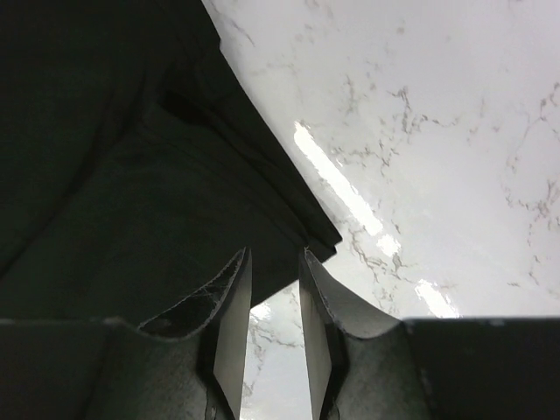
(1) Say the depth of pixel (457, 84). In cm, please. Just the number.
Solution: 18.0
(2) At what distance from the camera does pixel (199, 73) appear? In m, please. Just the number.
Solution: 0.170
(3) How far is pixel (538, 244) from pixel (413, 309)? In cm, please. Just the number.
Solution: 8.8
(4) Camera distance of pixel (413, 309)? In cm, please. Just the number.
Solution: 22.4
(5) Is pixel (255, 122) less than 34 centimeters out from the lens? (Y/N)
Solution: Y
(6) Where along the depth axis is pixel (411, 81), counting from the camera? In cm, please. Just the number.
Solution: 17.9
